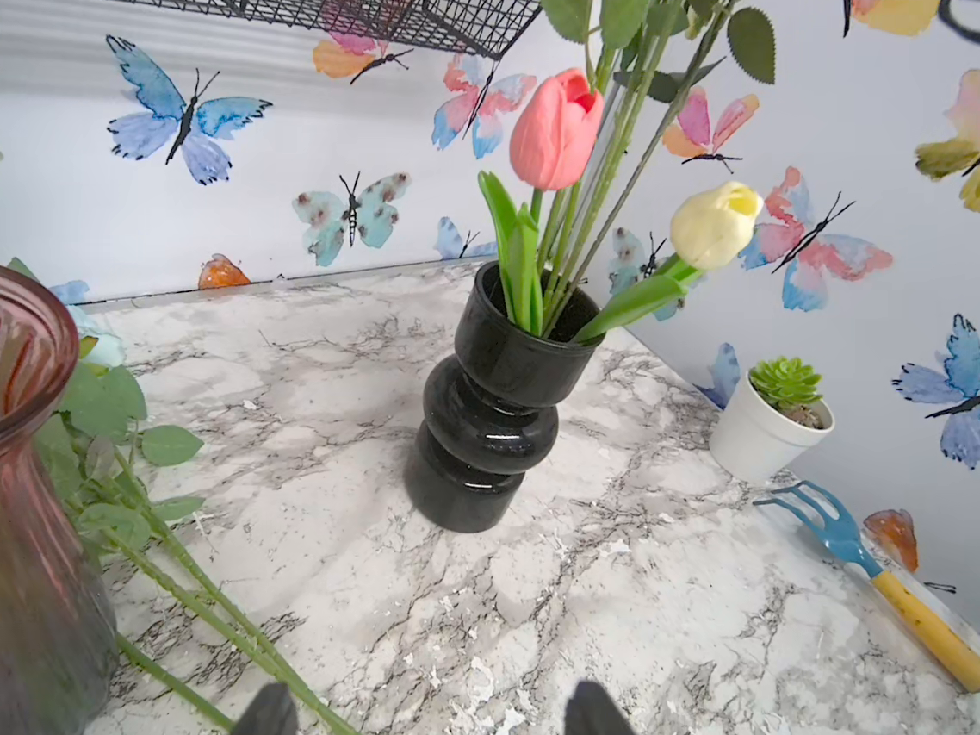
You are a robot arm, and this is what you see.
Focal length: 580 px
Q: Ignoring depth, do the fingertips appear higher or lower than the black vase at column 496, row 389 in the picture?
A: Lower.
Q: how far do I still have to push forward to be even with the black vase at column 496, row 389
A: Around 27.3 centimetres.
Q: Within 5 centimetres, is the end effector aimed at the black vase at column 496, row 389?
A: Nope.
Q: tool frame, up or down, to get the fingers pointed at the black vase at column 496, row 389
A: Down.
